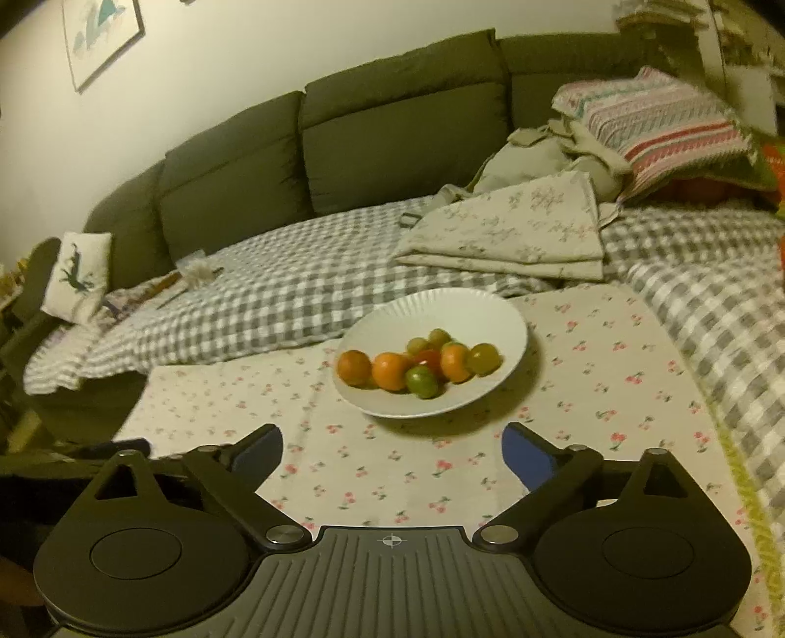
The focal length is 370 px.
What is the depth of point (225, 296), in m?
0.603
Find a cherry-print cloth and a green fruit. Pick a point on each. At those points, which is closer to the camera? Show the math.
Cherry-print cloth: pixel (601, 377), depth ≈ 31.2 cm
Green fruit: pixel (421, 382), depth ≈ 34.4 cm
Depths: 31.2 < 34.4
Answer: cherry-print cloth
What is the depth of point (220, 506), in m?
0.064
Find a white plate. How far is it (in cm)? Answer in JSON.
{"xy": [475, 317], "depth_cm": 42.4}
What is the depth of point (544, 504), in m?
0.065
